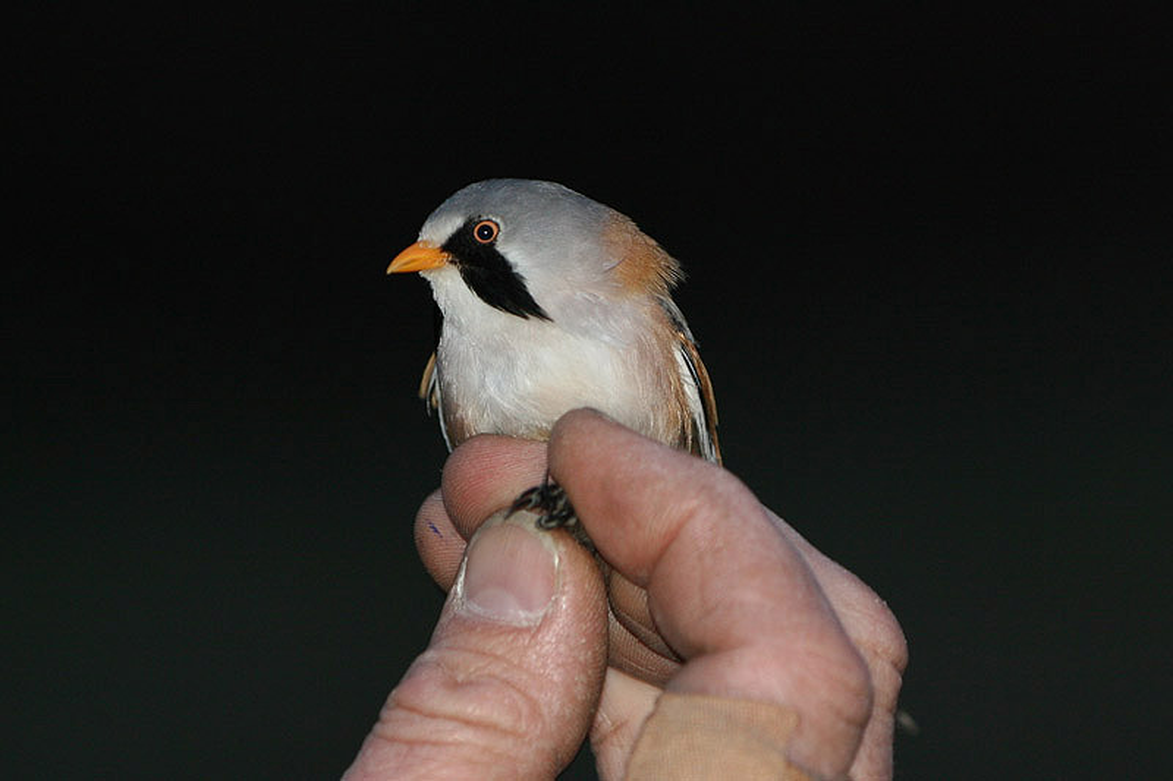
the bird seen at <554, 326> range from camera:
17.8 cm.
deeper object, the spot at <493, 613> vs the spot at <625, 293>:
The spot at <625, 293>.
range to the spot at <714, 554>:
13.7 cm.
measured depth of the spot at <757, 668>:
12.7 cm.
